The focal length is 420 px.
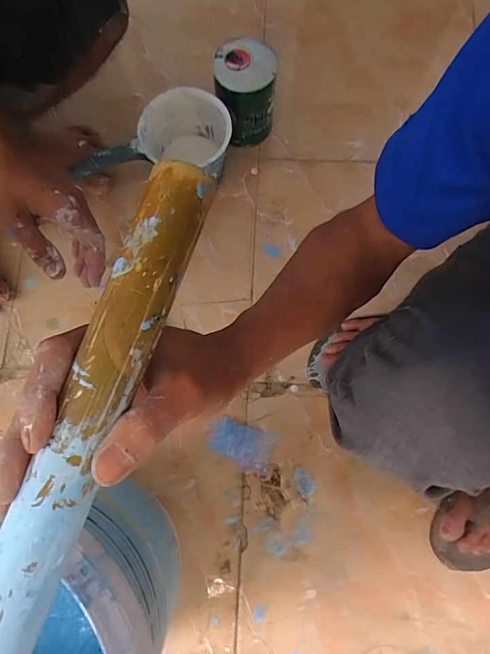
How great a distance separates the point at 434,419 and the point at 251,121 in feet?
1.98

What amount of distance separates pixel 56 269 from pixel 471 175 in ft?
1.16

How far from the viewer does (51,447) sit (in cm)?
18.2

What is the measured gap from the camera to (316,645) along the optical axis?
0.60 m

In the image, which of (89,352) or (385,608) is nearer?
(89,352)

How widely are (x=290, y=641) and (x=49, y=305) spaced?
62.6 centimetres

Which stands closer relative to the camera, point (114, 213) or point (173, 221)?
point (173, 221)

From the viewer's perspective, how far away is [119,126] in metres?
0.82

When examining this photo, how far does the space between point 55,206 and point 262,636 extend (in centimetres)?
62.6

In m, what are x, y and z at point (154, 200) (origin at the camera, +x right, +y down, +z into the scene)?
(-0.043, -0.060, 0.198)

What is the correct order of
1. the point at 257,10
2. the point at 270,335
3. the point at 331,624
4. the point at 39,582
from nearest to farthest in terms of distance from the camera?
the point at 39,582
the point at 270,335
the point at 331,624
the point at 257,10

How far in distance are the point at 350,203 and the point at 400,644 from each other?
681 mm

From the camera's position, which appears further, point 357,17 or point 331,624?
point 357,17

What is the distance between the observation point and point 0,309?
69.4cm

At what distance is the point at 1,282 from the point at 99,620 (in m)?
0.57

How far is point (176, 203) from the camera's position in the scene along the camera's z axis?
198 mm

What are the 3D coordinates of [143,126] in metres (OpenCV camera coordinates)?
(-0.156, -0.309, 0.642)

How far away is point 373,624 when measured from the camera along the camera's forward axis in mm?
609

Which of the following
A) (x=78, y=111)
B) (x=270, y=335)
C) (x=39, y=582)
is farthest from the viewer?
(x=78, y=111)

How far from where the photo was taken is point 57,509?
0.18m

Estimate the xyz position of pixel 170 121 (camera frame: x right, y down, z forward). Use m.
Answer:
(-0.123, -0.339, 0.687)

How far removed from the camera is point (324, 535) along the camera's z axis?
2.060 feet

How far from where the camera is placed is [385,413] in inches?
11.06
